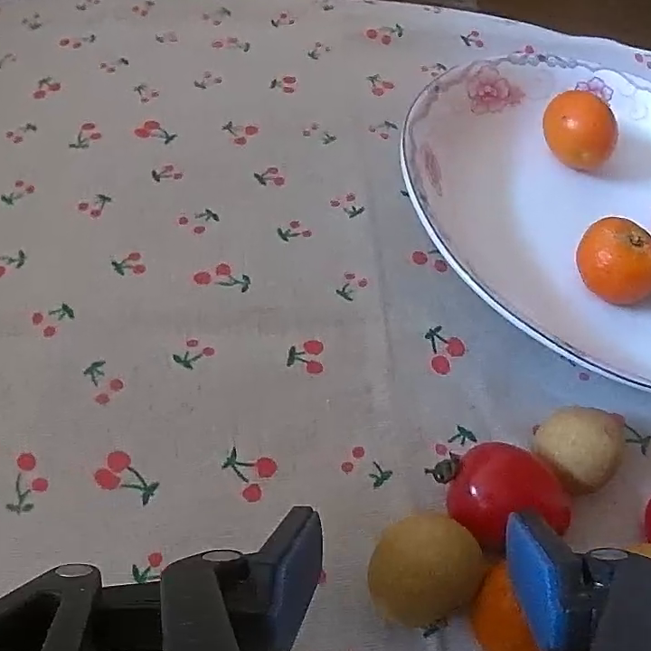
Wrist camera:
If you cut the picture in two and binned the half without the brown fruit located at (428, 565), which half, right or left, did you bin?

Left

With pixel x increasing to the right, is the image centre's x minus the large tomato located at (498, 479)'s x-coordinate negative or positive?

Negative

Should someone behind the camera, looking the same way, grab the large tomato located at (498, 479) with their right or left hand if they want to reach across their body?

Left

